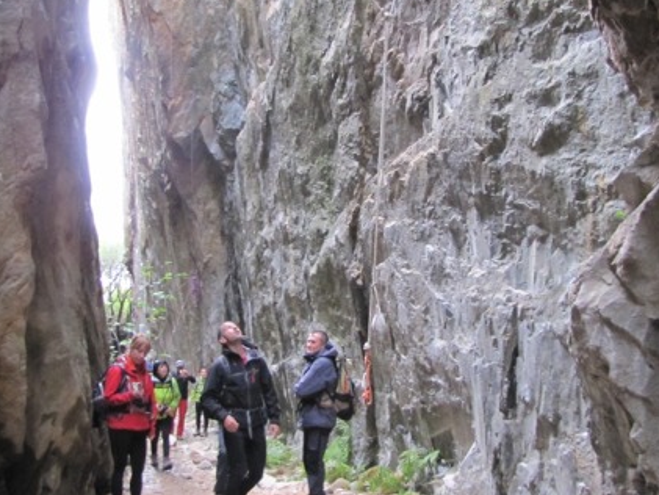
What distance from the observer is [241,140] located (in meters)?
20.7

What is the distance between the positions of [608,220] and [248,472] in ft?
13.6

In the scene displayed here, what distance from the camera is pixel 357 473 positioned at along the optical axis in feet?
40.3

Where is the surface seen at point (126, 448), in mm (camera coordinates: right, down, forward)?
(-1956, 1933, 8601)

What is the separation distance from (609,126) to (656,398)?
2.84 meters

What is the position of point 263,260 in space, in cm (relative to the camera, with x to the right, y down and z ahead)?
(-140, 28, 1892)

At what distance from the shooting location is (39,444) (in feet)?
24.6

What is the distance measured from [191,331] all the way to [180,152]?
17.6 ft

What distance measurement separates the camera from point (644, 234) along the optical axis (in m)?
5.09

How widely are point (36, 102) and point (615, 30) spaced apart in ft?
15.9

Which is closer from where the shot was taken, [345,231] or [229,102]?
[345,231]

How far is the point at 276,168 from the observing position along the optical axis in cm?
1791

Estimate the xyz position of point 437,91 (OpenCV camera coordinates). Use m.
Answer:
(1.29, -1.86, 10.58)

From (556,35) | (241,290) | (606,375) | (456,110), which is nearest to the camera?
(606,375)

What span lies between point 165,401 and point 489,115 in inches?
270

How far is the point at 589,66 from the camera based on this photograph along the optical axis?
7.40m

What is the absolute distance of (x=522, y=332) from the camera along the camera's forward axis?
8.02 metres

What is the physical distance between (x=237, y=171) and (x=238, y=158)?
0.63 meters

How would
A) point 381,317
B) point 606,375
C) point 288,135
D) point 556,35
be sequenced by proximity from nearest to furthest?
point 606,375
point 556,35
point 381,317
point 288,135

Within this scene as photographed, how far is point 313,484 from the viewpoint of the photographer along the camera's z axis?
930 cm

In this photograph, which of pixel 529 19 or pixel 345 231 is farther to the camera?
pixel 345 231

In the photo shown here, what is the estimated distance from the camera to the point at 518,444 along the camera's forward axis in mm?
7964
